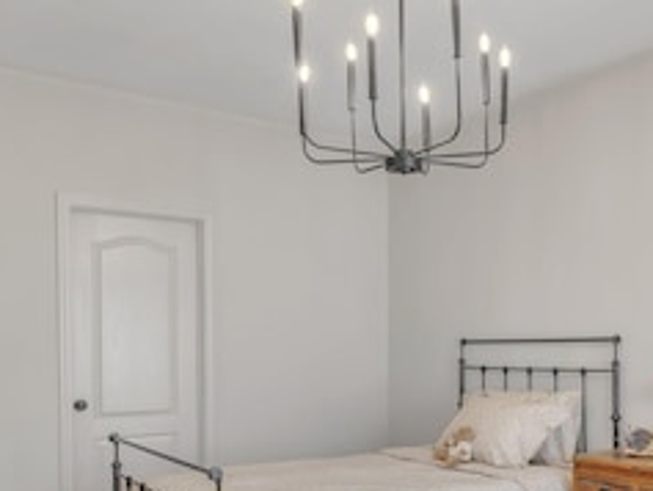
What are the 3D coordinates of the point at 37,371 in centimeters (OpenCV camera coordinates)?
(-143, 70, 459)

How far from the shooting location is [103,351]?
479 centimetres

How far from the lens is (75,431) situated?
4.65 m

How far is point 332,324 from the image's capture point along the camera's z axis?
5.38 m

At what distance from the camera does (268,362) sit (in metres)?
5.16

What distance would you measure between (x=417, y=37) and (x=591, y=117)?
0.97 meters

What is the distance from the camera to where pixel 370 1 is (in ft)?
11.2

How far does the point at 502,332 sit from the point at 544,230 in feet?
2.16

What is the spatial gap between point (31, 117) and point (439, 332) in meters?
2.46

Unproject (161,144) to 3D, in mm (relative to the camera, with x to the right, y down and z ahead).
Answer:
(-856, -526, 5005)

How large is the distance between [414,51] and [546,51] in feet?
2.03

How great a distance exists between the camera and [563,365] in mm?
3965

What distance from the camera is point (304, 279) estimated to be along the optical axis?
5322 millimetres

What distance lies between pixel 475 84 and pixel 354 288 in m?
1.78

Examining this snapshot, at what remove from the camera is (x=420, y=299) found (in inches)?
206

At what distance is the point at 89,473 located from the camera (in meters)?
4.68

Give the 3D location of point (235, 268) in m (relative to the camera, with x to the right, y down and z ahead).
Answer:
(-0.50, 0.17, 5.12)

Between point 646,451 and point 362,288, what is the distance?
2.74m
